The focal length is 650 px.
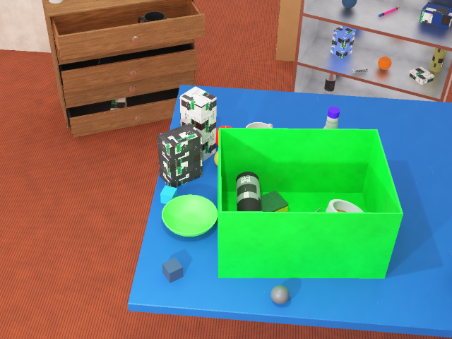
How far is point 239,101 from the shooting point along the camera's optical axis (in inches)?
82.35

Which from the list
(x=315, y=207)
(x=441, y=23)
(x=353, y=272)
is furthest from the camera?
(x=441, y=23)

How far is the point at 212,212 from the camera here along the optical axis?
65.99 inches

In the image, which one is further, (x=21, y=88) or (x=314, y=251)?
(x=21, y=88)

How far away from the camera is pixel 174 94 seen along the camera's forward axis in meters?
3.285

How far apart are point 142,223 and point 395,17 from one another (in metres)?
1.431

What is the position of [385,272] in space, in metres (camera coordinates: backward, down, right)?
(-1.545, 0.246, 0.379)

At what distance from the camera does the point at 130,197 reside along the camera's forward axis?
2.730 m

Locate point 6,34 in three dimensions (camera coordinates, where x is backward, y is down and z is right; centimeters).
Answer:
(-351.3, -72.9, -119.1)

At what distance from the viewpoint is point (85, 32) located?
8.522 ft

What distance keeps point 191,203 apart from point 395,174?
59.1cm

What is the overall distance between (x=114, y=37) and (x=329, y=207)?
1428 millimetres

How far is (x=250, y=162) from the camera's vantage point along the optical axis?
169.8cm

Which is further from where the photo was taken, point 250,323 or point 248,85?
point 248,85

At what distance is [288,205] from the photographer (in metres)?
1.733

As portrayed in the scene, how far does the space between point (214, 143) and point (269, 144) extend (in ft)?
0.829

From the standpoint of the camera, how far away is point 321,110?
2.065 metres

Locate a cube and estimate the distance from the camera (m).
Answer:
(168, 194), 1.709 m
